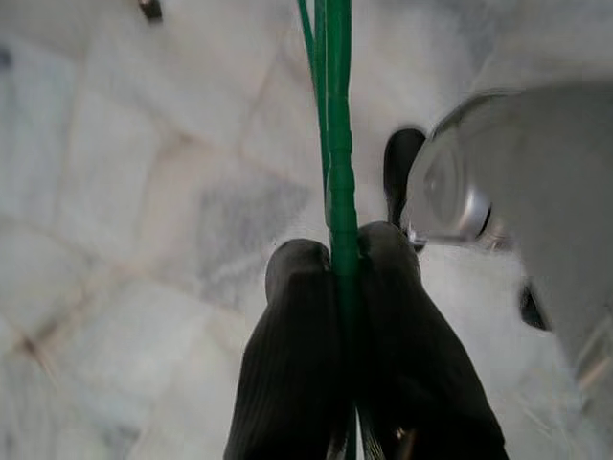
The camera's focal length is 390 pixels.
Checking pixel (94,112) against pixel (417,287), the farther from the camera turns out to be pixel (94,112).
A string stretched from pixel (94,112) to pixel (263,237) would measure 13.2 inches.
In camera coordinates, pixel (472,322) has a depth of 24.8 inches.
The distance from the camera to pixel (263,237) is 24.8 inches.
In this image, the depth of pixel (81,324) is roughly 27.1 inches.
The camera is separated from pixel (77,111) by 24.6 inches.
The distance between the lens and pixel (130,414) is 28.0 inches.
